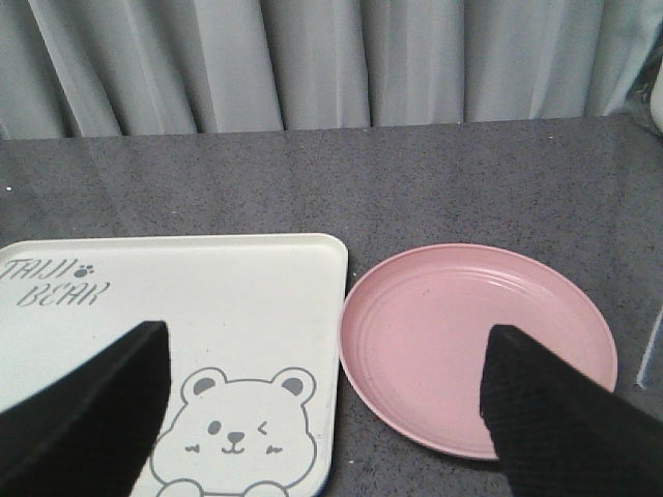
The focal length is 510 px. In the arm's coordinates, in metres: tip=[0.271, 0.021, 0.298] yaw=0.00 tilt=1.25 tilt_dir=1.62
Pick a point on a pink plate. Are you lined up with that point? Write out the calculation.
Pink plate: pixel (420, 315)
Where the gripper would land if lowered vertically: below the picture
Gap right in the picture ≈ 0.051 m
Gap up in the picture ≈ 0.212 m
Picture right, in the arm's axes = (cos(yaw), sin(yaw)) = (cos(0.00), sin(0.00)) = (1.000, 0.000)
Picture up, in the arm's axes = (-sin(yaw), cos(yaw)) = (0.000, 1.000)
Move = gap right × picture right + gap up × picture up = 0.051 × (1.000, 0.000) + 0.212 × (0.000, 1.000) = (0.051, 0.212) m
New position = tip + move = (0.271, 0.021) + (0.051, 0.212) = (0.322, 0.233) m
Length of the move = √(0.051² + 0.212²) = 0.218 m
Lined up (within 0.02 m)? 0.218 ≥ 0.02, so no
